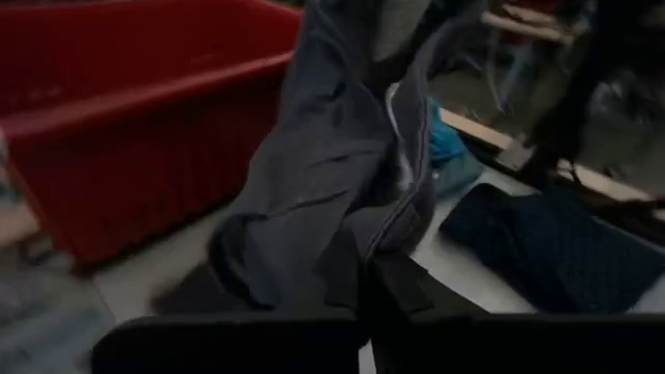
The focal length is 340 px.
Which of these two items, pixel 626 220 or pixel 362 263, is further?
pixel 626 220

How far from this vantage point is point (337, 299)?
6.4 cm

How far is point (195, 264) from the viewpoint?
0.48m

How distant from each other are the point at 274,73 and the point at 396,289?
18.72 inches

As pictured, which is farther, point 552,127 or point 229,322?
point 552,127

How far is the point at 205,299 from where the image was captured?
442 mm

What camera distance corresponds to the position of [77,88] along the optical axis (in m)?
0.64

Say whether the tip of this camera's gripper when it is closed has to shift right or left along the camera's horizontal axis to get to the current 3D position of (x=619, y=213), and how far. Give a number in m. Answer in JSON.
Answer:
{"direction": "right", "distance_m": 0.556}

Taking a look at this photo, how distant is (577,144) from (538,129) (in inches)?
2.98

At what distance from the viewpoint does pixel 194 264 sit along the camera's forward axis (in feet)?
1.58

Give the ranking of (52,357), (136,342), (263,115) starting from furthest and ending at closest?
(263,115) > (52,357) > (136,342)

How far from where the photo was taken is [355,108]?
17.3cm

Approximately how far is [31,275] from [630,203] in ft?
3.33

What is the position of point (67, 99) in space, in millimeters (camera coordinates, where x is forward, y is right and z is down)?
(638, -515, -176)

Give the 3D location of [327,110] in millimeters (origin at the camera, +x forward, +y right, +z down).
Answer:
(178, -4, -42)

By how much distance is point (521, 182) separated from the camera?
2.376ft

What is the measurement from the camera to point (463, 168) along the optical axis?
0.69 metres

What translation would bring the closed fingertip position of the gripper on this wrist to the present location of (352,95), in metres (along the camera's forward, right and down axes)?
(0.065, -0.001, -0.069)

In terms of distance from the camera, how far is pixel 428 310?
60mm

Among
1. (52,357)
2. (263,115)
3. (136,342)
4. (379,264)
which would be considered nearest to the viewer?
(136,342)

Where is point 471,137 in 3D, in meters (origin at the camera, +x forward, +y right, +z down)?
(0.822, 0.333, -0.130)

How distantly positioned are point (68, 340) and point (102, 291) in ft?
0.21

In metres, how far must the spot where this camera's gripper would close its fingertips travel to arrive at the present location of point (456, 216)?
0.49

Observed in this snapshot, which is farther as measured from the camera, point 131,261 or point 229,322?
point 131,261

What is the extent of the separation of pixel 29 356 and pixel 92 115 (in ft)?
0.89

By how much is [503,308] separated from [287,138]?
0.43 metres

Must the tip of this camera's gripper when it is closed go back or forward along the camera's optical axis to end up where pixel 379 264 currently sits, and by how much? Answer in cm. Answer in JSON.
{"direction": "back", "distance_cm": 2.9}
